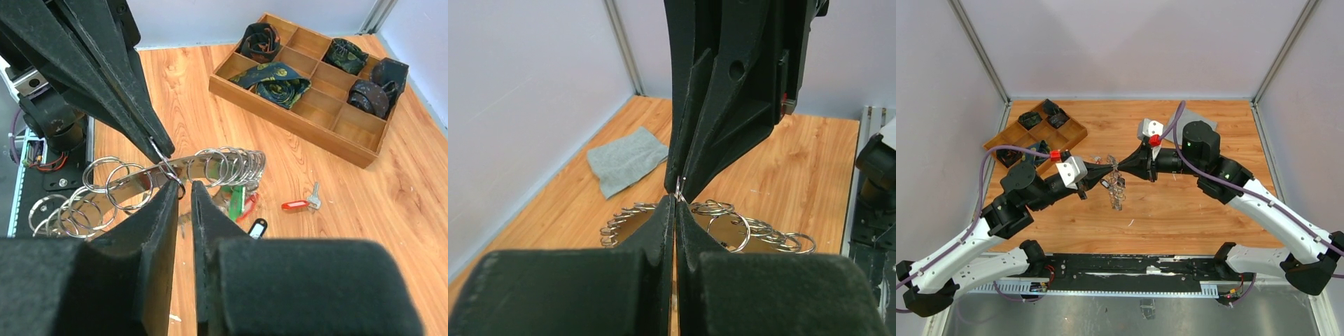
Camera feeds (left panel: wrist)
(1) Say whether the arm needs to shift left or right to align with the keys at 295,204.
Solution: right
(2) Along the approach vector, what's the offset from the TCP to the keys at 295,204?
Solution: 179 mm
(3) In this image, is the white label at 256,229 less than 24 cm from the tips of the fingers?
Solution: no
